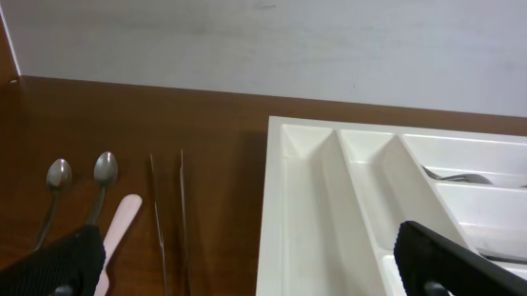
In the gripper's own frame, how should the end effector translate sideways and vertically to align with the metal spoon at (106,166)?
To line the gripper up with the metal spoon at (106,166) in its own frame, it should move 0.177 m left and 0.131 m down.
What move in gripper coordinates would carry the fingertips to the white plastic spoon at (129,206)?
Shift 0.133 m left, 0.148 m down and 0.192 m forward.
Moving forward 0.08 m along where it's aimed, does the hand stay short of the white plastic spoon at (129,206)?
Yep
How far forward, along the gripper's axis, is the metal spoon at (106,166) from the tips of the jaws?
Looks like 0.244 m.
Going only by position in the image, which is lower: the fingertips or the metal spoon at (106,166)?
The fingertips are lower in the image.
